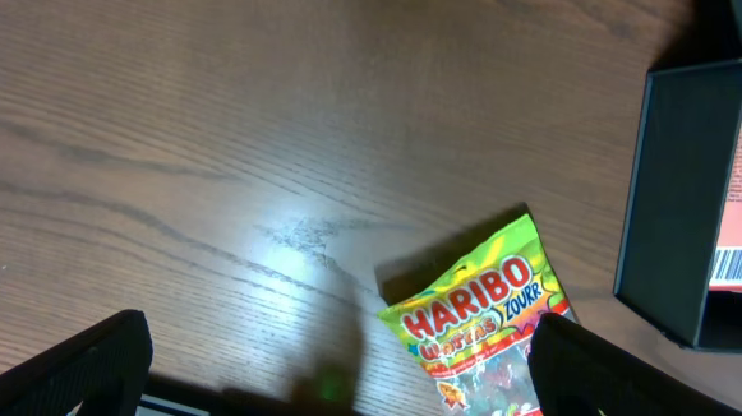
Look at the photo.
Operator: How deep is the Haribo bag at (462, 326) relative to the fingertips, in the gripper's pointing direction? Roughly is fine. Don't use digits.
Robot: Seventeen centimetres
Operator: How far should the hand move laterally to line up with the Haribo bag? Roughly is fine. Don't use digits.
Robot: Right by ten centimetres
